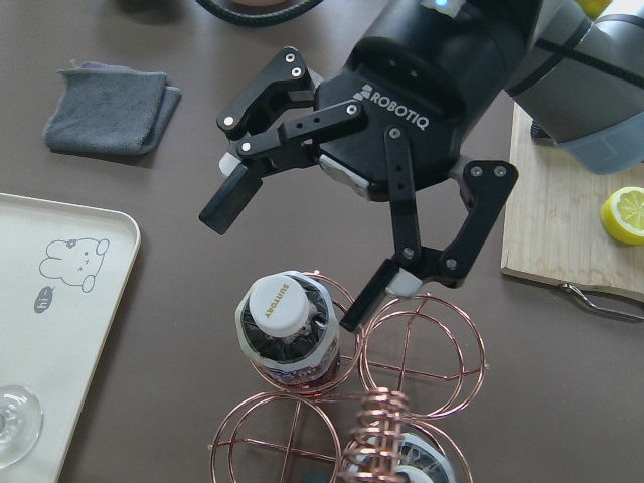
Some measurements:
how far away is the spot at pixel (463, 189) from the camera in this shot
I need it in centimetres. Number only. 22.2
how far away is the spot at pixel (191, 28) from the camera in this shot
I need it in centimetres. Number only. 62.2
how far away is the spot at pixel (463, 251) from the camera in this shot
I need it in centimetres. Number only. 20.5
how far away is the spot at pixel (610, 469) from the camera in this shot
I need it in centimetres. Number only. 41.5
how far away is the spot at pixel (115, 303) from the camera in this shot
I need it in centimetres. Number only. 46.0
